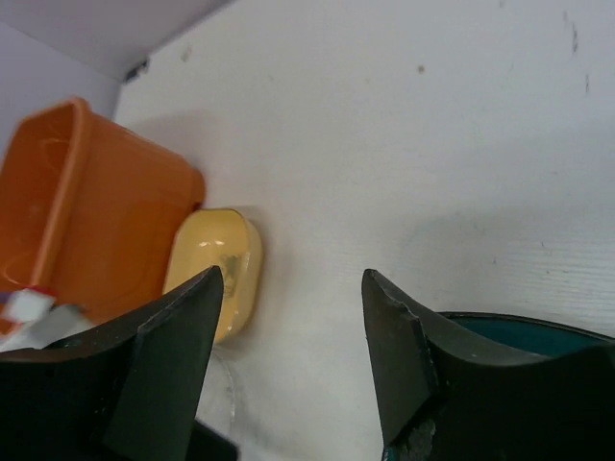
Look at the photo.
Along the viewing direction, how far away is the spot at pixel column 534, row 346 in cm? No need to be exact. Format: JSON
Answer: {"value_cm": 22}
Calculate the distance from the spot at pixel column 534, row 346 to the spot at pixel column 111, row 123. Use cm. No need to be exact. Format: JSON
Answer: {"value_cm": 45}
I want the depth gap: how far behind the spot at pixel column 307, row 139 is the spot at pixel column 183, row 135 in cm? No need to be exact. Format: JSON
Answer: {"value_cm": 18}
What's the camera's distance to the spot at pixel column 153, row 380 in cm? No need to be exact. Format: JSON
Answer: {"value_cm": 9}
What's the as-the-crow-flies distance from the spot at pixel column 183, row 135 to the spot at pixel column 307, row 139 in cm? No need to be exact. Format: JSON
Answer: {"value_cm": 27}
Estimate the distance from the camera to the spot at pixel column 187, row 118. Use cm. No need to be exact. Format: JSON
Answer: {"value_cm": 59}
